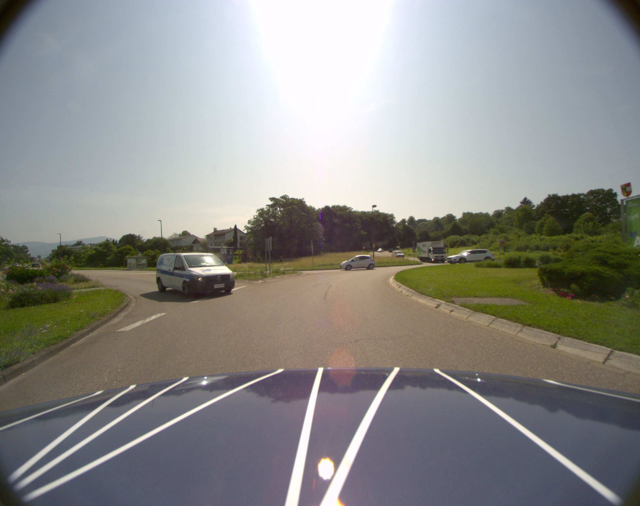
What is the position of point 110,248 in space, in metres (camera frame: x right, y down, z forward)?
(-58.88, -2.02, 62.76)

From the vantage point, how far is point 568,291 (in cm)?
599

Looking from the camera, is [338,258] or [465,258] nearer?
[465,258]

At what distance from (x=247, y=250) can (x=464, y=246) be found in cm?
7156

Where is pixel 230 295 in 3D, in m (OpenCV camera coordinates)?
(-4.13, 1.79, 10.18)

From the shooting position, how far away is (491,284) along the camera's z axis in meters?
8.67

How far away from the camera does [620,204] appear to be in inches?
405

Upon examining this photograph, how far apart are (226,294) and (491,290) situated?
1027cm

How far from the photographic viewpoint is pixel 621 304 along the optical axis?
4966 millimetres

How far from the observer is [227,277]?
9.52 m

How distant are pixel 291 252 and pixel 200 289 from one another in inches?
2320

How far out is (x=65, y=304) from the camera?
8.56 meters

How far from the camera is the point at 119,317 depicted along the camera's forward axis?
22.7 ft

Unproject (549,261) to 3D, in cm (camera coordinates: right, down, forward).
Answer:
(1270, 35, 1250)

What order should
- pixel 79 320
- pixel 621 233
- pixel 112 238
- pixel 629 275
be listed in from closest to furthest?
pixel 629 275, pixel 79 320, pixel 621 233, pixel 112 238

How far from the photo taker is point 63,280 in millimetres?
14735

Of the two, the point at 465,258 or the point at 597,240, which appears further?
the point at 597,240

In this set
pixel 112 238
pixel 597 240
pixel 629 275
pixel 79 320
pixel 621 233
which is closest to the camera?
pixel 629 275

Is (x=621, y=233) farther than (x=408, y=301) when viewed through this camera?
Yes

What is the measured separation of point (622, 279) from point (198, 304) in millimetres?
12385

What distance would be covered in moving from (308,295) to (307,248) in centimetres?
6120

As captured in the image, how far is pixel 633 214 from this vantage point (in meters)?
9.88

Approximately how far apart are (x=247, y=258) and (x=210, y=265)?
152 ft
